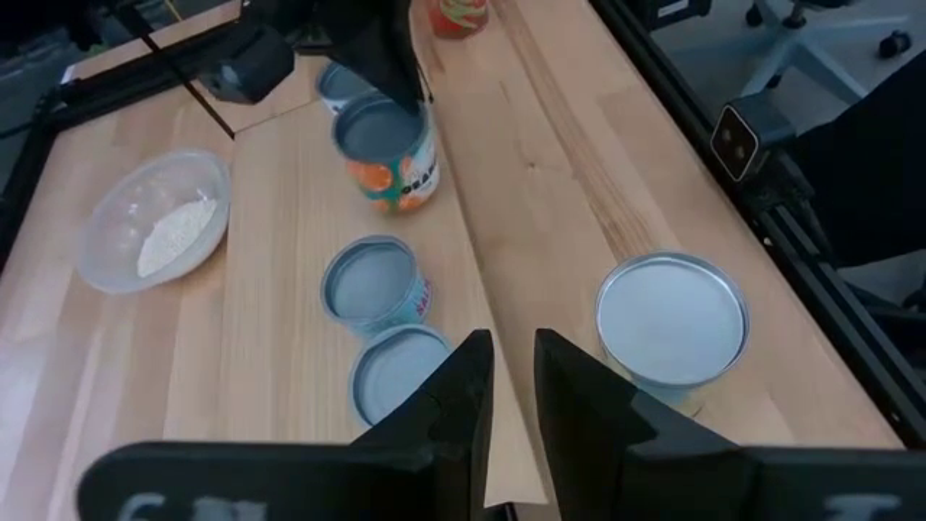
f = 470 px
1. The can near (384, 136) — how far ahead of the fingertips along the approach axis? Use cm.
23.9 centimetres.
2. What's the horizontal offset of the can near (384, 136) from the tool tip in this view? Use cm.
Left: 6.9 centimetres.
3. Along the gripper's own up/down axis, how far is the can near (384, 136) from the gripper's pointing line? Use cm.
Up: 2.9 centimetres.
